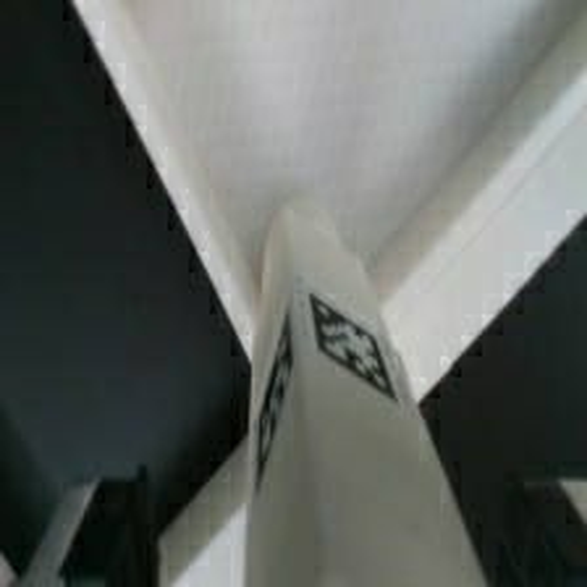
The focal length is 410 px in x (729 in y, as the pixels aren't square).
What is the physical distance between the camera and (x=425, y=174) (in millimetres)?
177

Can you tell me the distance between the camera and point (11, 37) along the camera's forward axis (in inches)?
6.24

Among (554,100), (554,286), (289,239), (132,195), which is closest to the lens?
(289,239)

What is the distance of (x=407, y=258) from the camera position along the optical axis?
16.5cm

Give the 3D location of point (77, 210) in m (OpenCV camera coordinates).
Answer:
(-0.092, -0.018, 0.173)

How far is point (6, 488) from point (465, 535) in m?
0.211

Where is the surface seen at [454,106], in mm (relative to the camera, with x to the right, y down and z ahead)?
(65, -43, 173)

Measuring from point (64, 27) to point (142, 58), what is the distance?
0.034m

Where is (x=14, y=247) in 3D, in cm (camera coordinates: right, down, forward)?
(-11.9, -1.0, 17.4)

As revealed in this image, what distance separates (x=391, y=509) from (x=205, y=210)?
0.355ft

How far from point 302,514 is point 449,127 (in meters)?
0.142

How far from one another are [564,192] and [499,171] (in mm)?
25

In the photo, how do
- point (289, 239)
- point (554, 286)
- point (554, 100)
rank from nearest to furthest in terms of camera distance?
point (289, 239)
point (554, 100)
point (554, 286)

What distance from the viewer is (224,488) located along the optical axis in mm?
191

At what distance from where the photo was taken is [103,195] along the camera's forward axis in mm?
172

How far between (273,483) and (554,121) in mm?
133

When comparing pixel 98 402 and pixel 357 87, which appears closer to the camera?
pixel 357 87

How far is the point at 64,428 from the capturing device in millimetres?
192

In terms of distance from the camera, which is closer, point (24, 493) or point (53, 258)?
point (53, 258)

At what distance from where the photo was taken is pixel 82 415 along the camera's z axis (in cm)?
19.1

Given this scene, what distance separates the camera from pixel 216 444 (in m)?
0.199

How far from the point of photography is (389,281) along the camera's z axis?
166 millimetres

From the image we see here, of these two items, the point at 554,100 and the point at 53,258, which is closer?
the point at 554,100
